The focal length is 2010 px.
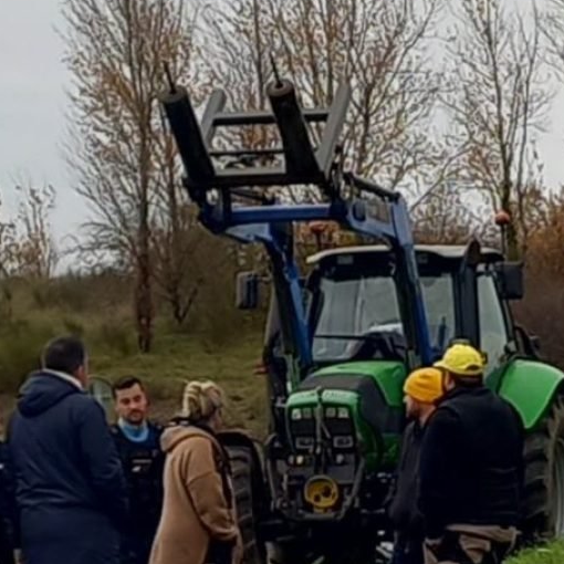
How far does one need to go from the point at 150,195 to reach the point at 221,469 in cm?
2751

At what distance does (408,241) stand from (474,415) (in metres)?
6.09

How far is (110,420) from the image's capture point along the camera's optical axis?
1045 cm

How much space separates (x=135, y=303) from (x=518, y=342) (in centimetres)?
2116

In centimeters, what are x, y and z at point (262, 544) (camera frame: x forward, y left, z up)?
(1558, 15, -205)

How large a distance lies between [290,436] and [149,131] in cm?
2257

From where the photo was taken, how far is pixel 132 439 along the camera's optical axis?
10.9 meters

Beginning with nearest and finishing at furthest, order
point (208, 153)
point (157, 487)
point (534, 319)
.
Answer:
point (157, 487) < point (208, 153) < point (534, 319)

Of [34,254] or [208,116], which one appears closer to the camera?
[208,116]

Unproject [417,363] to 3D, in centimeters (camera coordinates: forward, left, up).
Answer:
(1574, -106, -64)

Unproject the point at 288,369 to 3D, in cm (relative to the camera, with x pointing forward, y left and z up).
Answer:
(1628, -5, -71)

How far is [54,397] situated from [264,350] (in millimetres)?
7408

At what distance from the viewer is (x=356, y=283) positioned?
653 inches

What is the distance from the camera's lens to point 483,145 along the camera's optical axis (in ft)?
140

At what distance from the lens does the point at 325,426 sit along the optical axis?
15026 mm

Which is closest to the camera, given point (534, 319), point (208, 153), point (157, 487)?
point (157, 487)

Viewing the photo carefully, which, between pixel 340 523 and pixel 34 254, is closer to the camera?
pixel 340 523

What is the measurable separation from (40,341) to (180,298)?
10.5 ft

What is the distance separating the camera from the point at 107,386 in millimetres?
13634

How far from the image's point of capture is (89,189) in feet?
126

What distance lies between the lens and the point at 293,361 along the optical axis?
637 inches

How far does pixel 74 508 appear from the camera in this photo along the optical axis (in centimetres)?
895

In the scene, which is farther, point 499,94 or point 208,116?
point 499,94
